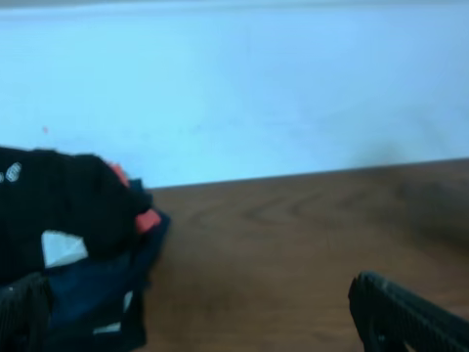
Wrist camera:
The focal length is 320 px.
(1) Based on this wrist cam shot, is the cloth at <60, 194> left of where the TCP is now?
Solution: Yes
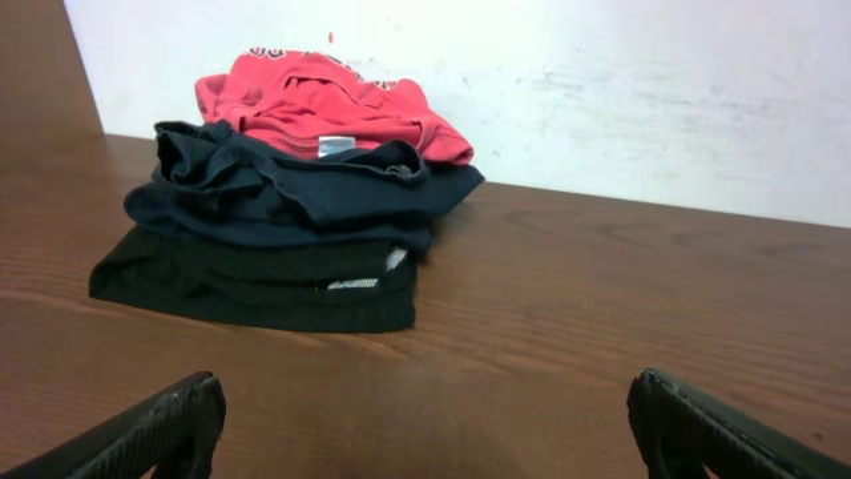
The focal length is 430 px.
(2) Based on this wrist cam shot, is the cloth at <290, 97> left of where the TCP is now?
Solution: Yes
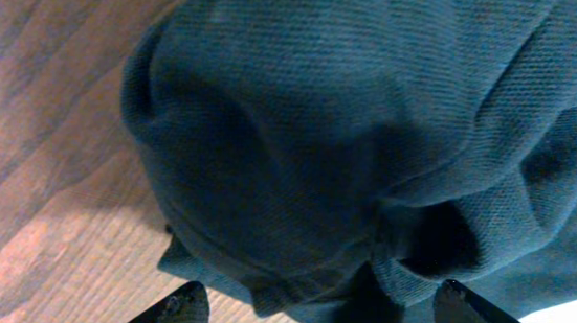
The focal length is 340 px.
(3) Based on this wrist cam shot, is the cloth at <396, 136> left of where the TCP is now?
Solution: No
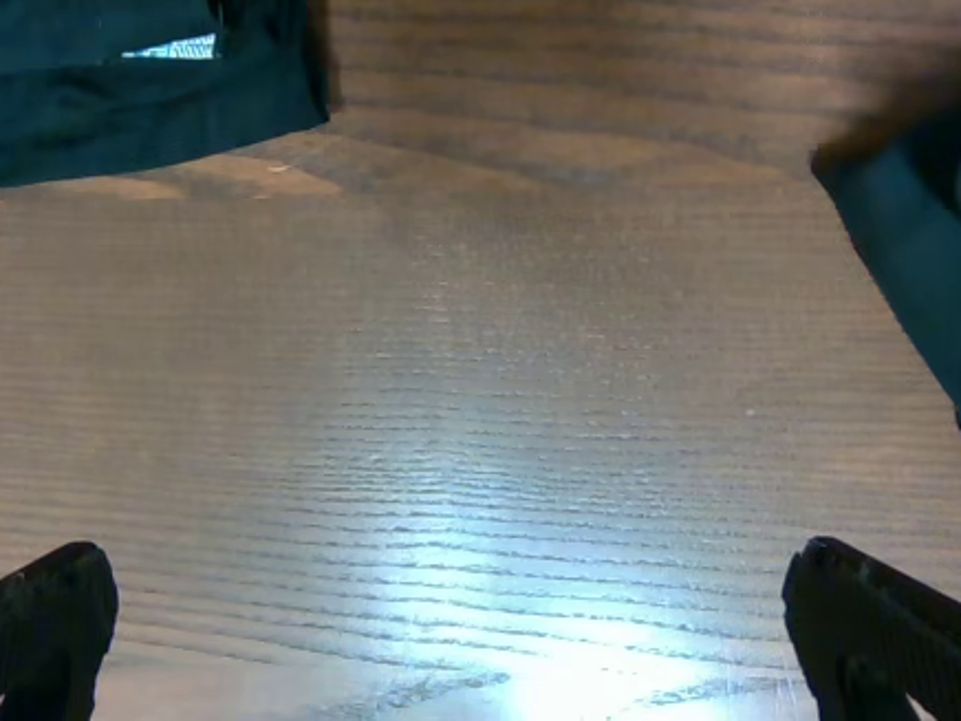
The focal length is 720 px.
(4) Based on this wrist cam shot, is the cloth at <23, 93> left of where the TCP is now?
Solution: Yes
